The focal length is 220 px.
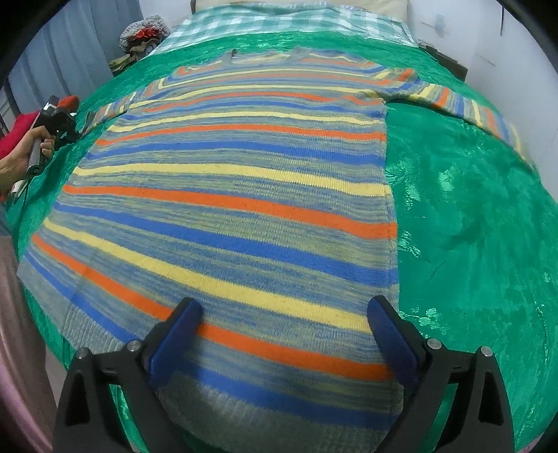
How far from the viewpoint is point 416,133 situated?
155 millimetres

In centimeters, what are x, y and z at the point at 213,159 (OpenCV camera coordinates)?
(-5.2, -6.3, 15.7)

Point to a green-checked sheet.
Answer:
(286, 17)

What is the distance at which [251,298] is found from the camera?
10.7cm

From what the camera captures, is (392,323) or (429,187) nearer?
(392,323)

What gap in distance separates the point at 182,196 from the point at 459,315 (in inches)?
7.79

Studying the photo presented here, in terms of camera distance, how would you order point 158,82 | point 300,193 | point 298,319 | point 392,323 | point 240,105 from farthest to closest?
point 158,82 > point 240,105 > point 300,193 > point 298,319 > point 392,323

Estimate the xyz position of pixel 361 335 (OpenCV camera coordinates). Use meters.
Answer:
(0.040, 0.047, 0.093)

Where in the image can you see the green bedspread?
(470, 216)

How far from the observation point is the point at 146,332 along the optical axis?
10.1 centimetres

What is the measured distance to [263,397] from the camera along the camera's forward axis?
84 millimetres

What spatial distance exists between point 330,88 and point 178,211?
21.4 cm

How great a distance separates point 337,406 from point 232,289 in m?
0.08

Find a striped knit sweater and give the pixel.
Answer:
(237,208)

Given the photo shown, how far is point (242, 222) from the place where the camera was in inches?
4.98

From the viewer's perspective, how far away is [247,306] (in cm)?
10.5

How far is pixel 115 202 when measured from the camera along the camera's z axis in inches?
5.98

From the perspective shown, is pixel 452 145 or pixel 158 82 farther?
pixel 158 82

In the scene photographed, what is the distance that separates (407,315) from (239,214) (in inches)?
4.41

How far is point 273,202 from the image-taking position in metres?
0.13
